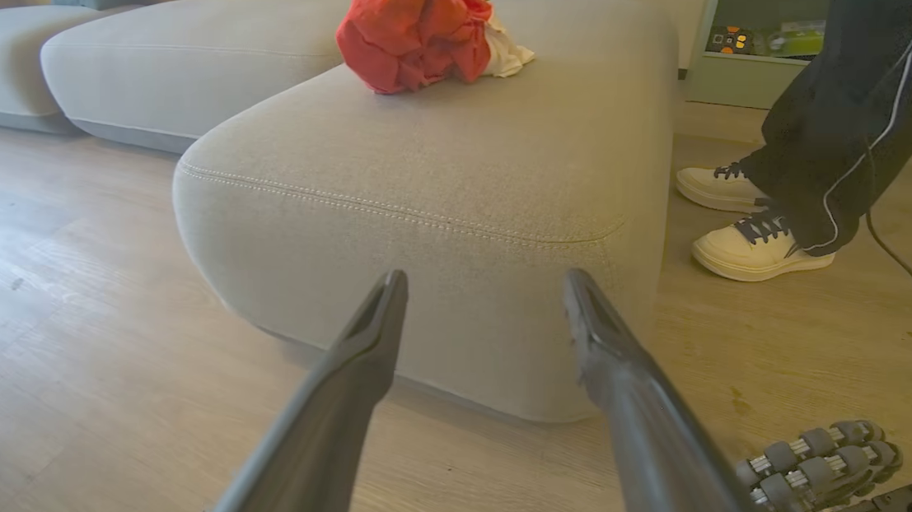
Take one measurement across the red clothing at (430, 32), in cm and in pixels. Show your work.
True span ≈ 15.7 cm
Edge pixels: (337, 32), (484, 32)
Span in the image = 484 − 337 = 147 px
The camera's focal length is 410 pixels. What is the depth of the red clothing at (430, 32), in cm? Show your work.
Distance from the camera = focal length × true span ÷ span in the image = 410 × 15.7 ÷ 147 = 43.8 cm
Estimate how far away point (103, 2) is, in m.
1.310
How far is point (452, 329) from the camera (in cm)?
38.2
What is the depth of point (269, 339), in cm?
67.1
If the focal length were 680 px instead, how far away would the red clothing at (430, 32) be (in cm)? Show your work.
Distance from the camera = focal length × true span ÷ span in the image = 680 × 15.7 ÷ 147 = 72.6 cm
